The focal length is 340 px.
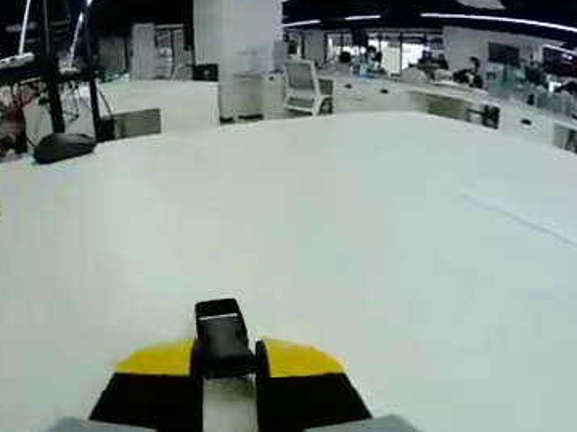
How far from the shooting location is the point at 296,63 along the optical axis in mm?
3079

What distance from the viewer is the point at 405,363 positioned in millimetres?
131

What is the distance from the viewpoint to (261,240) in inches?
8.90

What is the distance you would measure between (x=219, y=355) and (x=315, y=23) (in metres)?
6.178

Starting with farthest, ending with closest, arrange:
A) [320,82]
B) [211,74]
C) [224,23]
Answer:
[211,74], [224,23], [320,82]

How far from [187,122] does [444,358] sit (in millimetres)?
2041

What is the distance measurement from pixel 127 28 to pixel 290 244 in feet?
19.125

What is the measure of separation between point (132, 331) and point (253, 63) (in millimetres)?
4665

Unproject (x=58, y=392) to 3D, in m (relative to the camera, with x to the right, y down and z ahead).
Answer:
(-0.088, 0.074, 0.099)

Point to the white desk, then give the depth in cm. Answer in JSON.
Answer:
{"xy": [394, 230], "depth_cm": 24.2}

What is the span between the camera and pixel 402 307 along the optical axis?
0.542 ft

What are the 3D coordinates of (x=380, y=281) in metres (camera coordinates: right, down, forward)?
(0.052, 0.037, 0.185)

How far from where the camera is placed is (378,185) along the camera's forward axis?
327 mm

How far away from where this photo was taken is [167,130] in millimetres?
1902

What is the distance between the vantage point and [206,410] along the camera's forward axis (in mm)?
107

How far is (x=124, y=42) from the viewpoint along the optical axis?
14.762 feet

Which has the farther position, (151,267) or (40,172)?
(40,172)

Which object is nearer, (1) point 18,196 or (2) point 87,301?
(2) point 87,301
